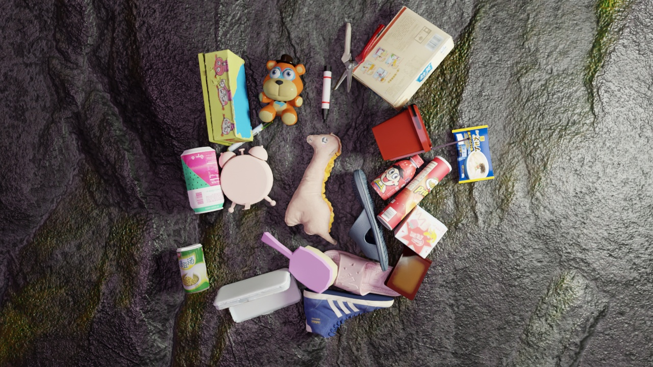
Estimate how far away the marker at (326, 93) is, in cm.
120.8
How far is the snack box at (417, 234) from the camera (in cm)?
117.2
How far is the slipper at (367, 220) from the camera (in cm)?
118.6
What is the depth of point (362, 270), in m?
1.174
